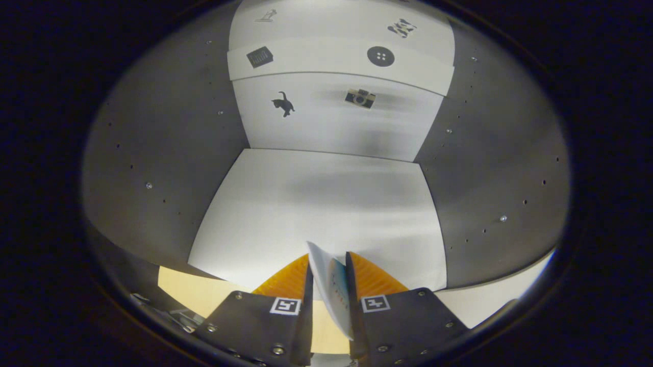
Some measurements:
Which is at less depth: the surface at (197, 203) or the cat at (283, 104)?
surface at (197, 203)
From this vantage point, how far off is the white back wall at (326, 122) (m)? Roughly is fine.
0.26
Please determine how far apart the cat at (283, 104) and the white back wall at (326, 122) are. I need it in m. Roughly is fine.
0.08
Quick one: the surface at (220, 270) or the surface at (201, 231), which is farther out from the camera?
surface at (201, 231)
Kindly provide the distance between the surface at (201, 231) and the surface at (197, 203). I need it in m. Roughly is fine.
0.04
Depth check: which is nearer the camera, the surface at (386, 70) or the surface at (325, 127)?
surface at (386, 70)
Camera-to-surface at (427, 82) range (m)? Roughly is fine.
0.17
How far into the scene is the surface at (209, 90), counting from the camera (m)? Roughly is fine.
0.14
